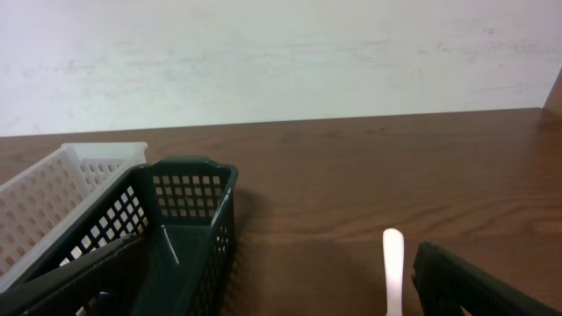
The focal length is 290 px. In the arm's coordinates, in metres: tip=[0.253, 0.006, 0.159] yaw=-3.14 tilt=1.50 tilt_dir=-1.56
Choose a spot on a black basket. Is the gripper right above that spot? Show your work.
Black basket: pixel (176, 229)
Spot straight below the gripper: below the picture
Gap right in the picture ≈ -0.144 m
Gap up in the picture ≈ 0.195 m
Picture right, in the arm's axes = (cos(yaw), sin(yaw)) = (cos(-3.14), sin(-3.14)) = (-1.000, -0.002)
Picture up, in the arm's axes = (-sin(yaw), cos(yaw)) = (0.002, -1.000)
Move = gap right × picture right + gap up × picture up = -0.144 × (-1.000, -0.002) + 0.195 × (0.002, -1.000) = (0.144, -0.195) m
Goal = tip + move = (0.253, 0.006) + (0.144, -0.195) = (0.397, -0.189) m
Distance to move = √(0.144² + (-0.195)²) = 0.242 m
Lined up (within 0.02 m)? 0.242 ≥ 0.02, so no
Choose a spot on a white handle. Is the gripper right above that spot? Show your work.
White handle: pixel (392, 264)
Spot straight below the gripper: below the picture
Gap right in the picture ≈ 0.097 m
Gap up in the picture ≈ 0.137 m
Picture right, in the arm's axes = (cos(yaw), sin(yaw)) = (cos(-3.14), sin(-3.14)) = (-1.000, -0.002)
Picture up, in the arm's axes = (-sin(yaw), cos(yaw)) = (0.002, -1.000)
Move = gap right × picture right + gap up × picture up = 0.097 × (-1.000, -0.002) + 0.137 × (0.002, -1.000) = (-0.097, -0.137) m
Goal = tip + move = (0.253, 0.006) + (-0.097, -0.137) = (0.156, -0.131) m
Distance to move = √((-0.097)² + (-0.137)²) = 0.168 m
Lined up (within 0.02 m)? 0.168 ≥ 0.02, so no
